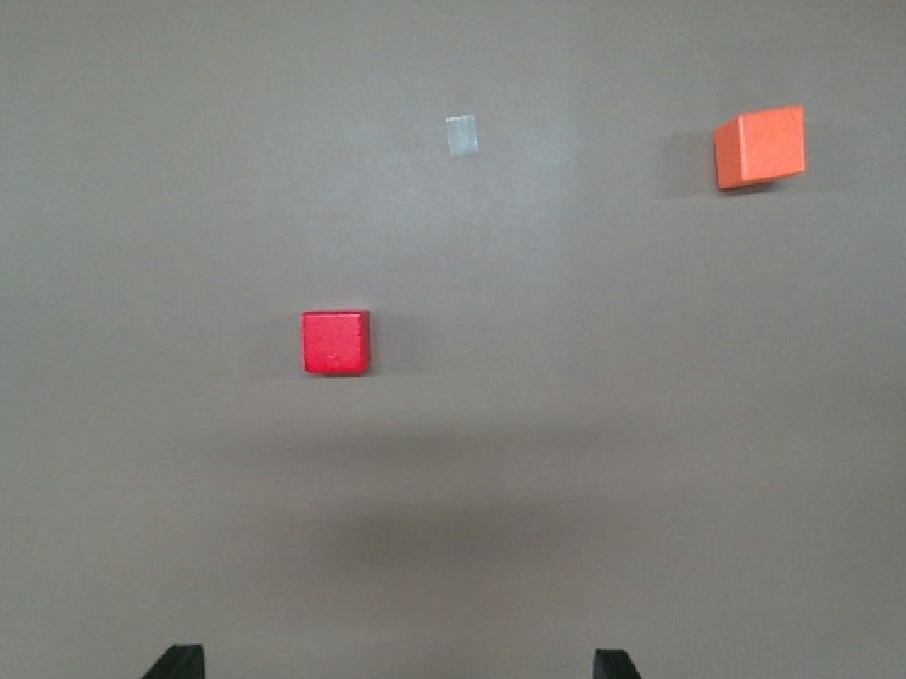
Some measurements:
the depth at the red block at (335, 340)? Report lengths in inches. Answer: approximately 20.9 inches
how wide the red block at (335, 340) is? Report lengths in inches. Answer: approximately 2.2 inches
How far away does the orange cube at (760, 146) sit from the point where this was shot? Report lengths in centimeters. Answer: approximately 50.2 centimeters
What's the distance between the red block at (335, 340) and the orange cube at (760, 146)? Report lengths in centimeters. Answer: approximately 36.4 centimeters
